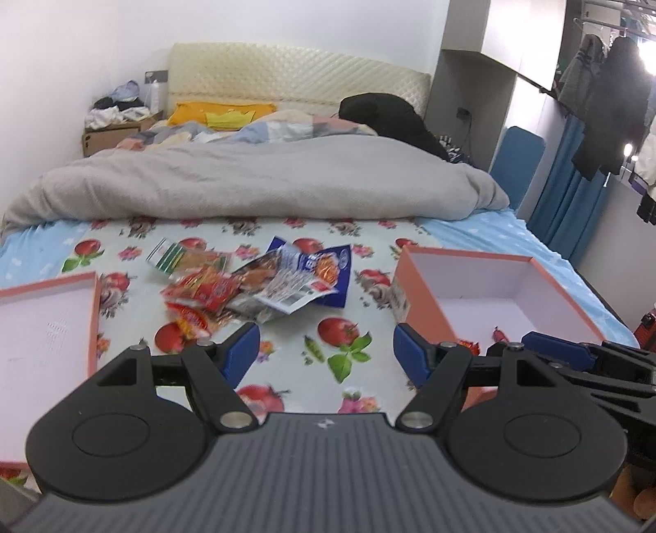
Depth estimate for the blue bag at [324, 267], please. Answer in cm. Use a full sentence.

The camera sees the blue bag at [324, 267] at a depth of 55cm.

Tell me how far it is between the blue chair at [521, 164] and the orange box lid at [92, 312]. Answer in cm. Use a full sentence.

A straight line from the blue chair at [521, 164] to the orange box lid at [92, 312] would be 218cm long.

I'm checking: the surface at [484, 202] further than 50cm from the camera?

Yes.

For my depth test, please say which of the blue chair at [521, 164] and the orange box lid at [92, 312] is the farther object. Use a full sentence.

Of the blue chair at [521, 164] and the orange box lid at [92, 312], the more remote from the camera is the blue chair.

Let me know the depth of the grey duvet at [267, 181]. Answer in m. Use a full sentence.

From where the picture was taken, the grey duvet at [267, 181] is about 0.75m away.

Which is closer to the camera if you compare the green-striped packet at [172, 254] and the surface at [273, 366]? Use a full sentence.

Comparing the green-striped packet at [172, 254] with the surface at [273, 366], the nearer to the camera is the surface at [273, 366].

